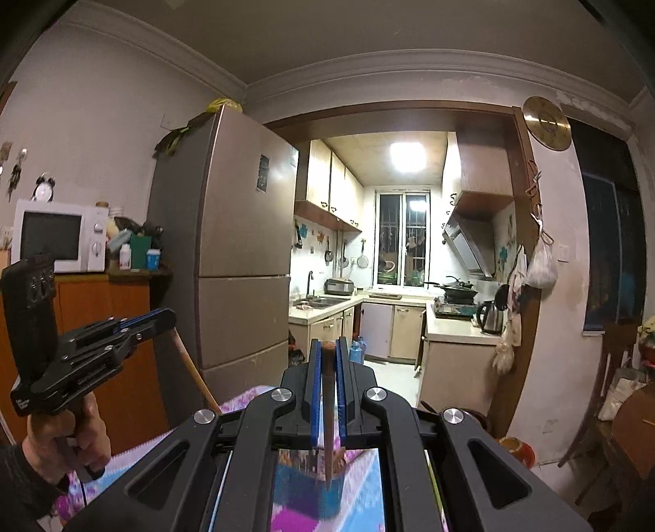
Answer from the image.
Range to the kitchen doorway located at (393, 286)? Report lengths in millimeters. 3445 mm
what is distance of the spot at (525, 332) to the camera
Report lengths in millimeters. 983 mm
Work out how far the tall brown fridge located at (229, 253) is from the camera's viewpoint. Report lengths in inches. 36.2 in
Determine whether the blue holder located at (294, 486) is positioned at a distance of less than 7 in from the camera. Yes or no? no
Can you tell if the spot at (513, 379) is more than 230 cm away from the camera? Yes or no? no
